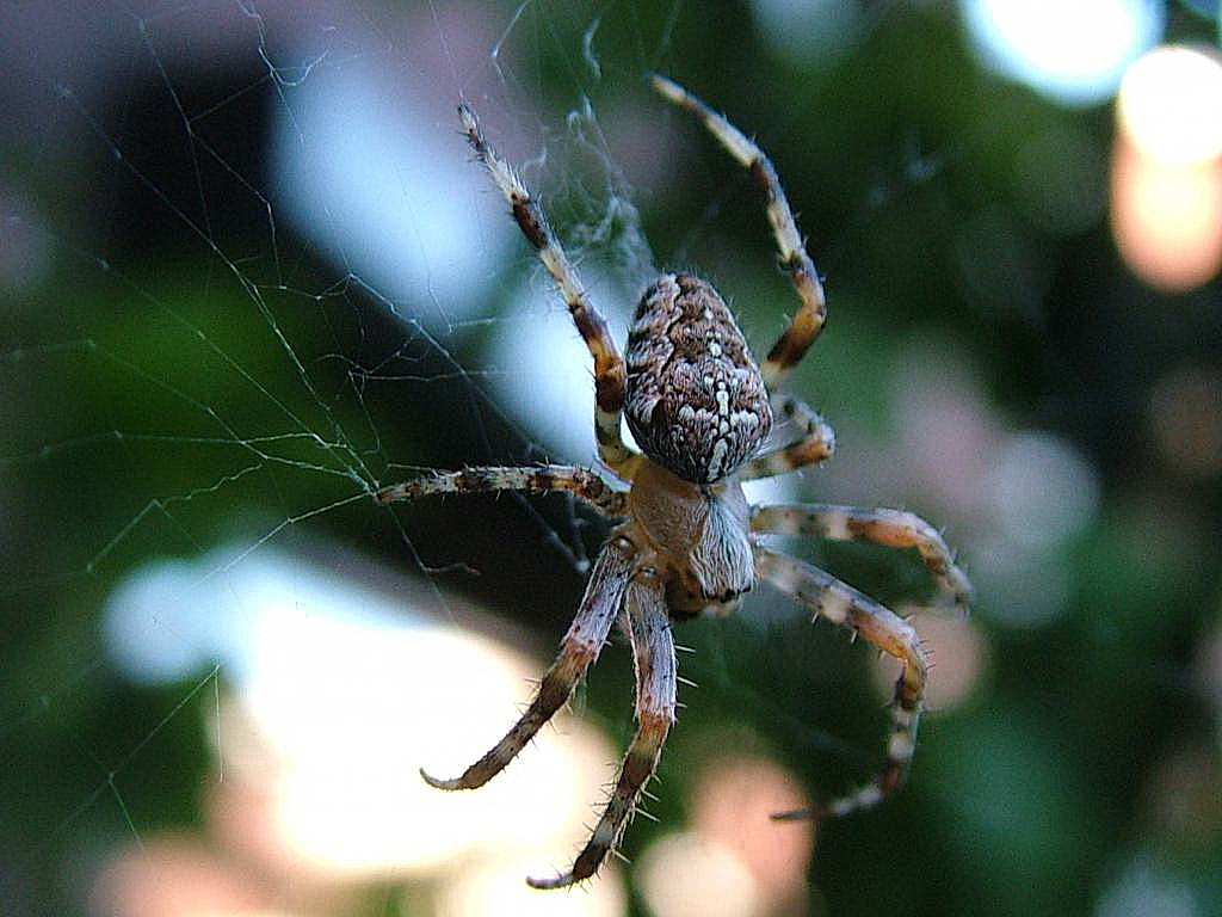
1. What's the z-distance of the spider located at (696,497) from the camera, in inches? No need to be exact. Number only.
2
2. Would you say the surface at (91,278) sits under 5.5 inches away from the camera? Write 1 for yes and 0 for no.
1
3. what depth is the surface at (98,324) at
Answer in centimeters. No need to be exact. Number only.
6
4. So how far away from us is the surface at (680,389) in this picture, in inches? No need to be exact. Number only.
2
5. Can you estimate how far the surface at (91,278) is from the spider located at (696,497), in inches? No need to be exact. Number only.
1
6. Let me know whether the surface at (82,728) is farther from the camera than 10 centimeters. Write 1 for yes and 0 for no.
0
